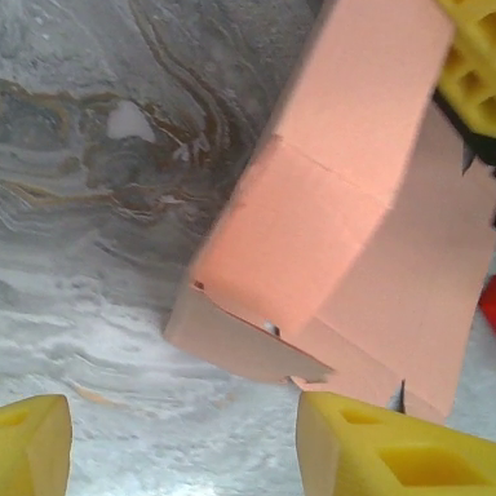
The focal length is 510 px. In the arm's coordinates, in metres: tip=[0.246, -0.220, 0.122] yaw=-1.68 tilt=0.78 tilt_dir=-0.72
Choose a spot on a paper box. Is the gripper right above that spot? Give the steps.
Paper box: pixel (362, 206)
Where the gripper would land: (37, 371)
Offset right in the picture ≈ 0.062 m
Offset up in the picture ≈ 0.049 m
Picture right, in the arm's axes = (cos(yaw), sin(yaw)) = (cos(-1.68), sin(-1.68)) = (-0.109, -0.994)
Picture up, in the arm's axes = (-sin(yaw), cos(yaw)) = (0.994, -0.109)
Move = offset right * picture right + offset up * picture up = 0.062 * (-0.109, -0.994) + 0.049 * (0.994, -0.109) = (0.042, -0.067) m
Goal = tip + move = (0.246, -0.220) + (0.042, -0.067) = (0.288, -0.287) m
Length of the move = sqrt(0.042^2 + (-0.067)^2) = 0.079 m
Lined up (within 0.02 m)? 0.079 >= 0.02, so no
